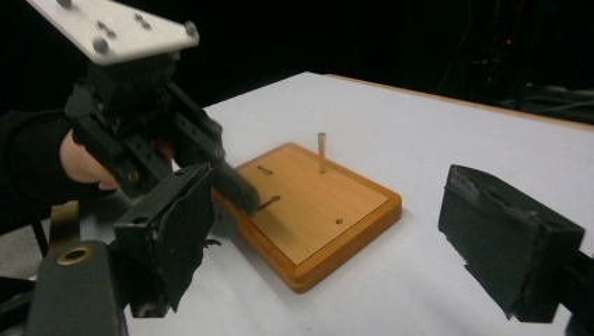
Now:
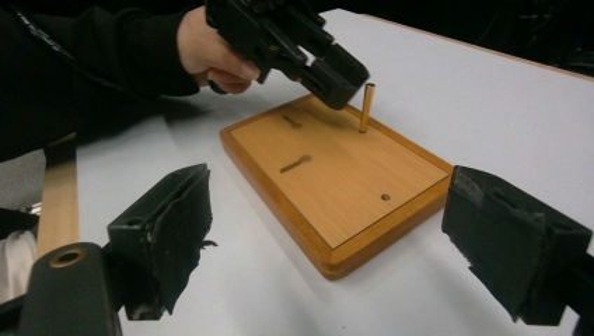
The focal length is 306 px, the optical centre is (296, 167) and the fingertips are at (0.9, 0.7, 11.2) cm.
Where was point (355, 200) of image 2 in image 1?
[314, 226]
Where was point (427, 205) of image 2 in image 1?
[372, 223]
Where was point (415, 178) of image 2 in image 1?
[363, 204]
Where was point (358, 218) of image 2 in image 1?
[317, 240]
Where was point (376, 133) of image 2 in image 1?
[333, 172]
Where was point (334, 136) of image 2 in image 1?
[298, 178]
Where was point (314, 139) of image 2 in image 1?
[282, 182]
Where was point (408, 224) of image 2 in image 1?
[358, 242]
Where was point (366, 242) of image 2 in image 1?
[323, 257]
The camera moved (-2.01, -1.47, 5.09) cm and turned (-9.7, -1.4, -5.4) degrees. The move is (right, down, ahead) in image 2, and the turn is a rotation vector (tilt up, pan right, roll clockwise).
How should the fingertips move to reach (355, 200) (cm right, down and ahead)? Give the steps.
Match in image 1: (314, 226)
Lens distortion: small
With the camera's turn undone = (314, 226) rotated by (9.7, 1.4, 5.4) degrees = (318, 175)
Disparity in x = 318 - 355 = -37 px
Pixels from centre = 318 - 296 = 22 px
Depth = (focal length * move right - pixels from centre * move ahead) / disparity = (306 * (-2.01) - 22 * 5.09) / (-37) = (-615.06 - 111.98) / (-37) = -727.04 / (-37) = 19.6 cm
Right of the camera = (x - centre x) * depth / focal length = (355 - 296) * 19.6 / 306 = 3.8 cm
Down from the camera = (y - centre y) * depth / focal length = (200 - 167) * 19.6 / 306 = 2.1 cm
From the fingertips = (right, down, depth) - fingertips = (3.8, 2.1, 19.6) - (0.9, 0.7, 11.2) = (2.9, 1.4, 8.4) cm
Is that point where the fingertips would close? no
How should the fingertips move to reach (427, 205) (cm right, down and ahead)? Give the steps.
Match in image 1: (372, 223)
Lens distortion: small
With the camera's turn undone = (372, 223) rotated by (9.7, 1.4, 5.4) degrees = (375, 178)
Disparity in x = 375 - 427 = -52 px
Pixels from centre = 375 - 296 = 79 px
Depth = (focal length * move right - pixels from centre * move ahead) / disparity = (306 * (-2.01) - 79 * 5.09) / (-52) = (-615.06 - 402.11) / (-52) = -1017.17 / (-52) = 19.6 cm
Right of the camera = (x - centre x) * depth / focal length = (427 - 296) * 19.6 / 306 = 8.4 cm
Down from the camera = (y - centre y) * depth / focal length = (205 - 167) * 19.6 / 306 = 2.4 cm
From the fingertips = (right, down, depth) - fingertips = (8.4, 2.4, 19.6) - (0.9, 0.7, 11.2) = (7.5, 1.7, 8.4) cm
Is that point where the fingertips would close? no
